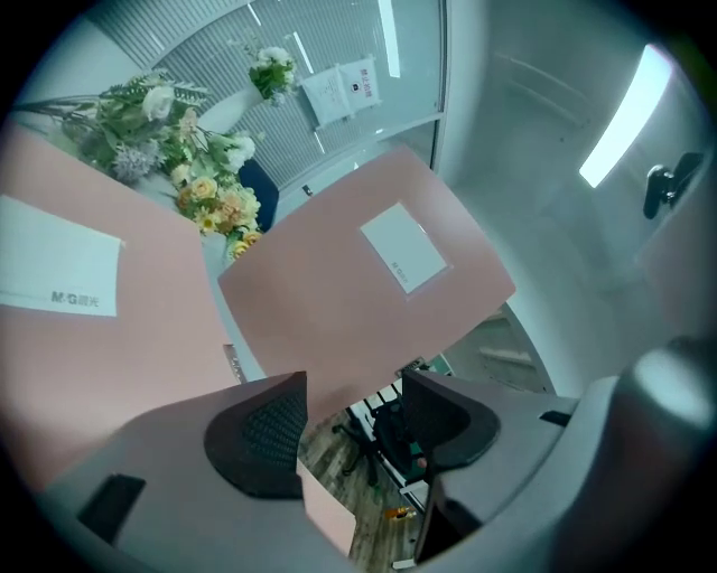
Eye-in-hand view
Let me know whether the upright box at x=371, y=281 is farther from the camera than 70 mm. yes
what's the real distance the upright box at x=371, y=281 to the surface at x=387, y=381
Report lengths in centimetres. It's about 11.3 cm.
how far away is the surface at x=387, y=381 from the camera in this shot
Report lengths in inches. Estimated at 6.9 in.
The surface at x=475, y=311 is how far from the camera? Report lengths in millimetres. That's 166 mm.
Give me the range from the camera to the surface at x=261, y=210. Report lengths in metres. 0.830 m.
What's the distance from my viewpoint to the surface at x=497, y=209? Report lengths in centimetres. The surface at x=497, y=209 sits about 182.0 cm away.
